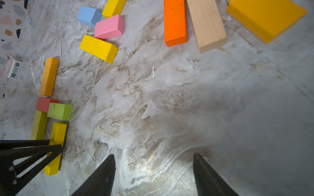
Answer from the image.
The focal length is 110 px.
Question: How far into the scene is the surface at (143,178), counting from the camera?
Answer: 14.8 centimeters

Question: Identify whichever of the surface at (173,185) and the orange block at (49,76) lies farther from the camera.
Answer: the orange block at (49,76)

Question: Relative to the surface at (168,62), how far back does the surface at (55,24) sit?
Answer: 16.2 centimeters

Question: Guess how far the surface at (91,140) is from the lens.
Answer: 19.8 centimeters

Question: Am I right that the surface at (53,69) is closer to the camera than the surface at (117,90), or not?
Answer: nope

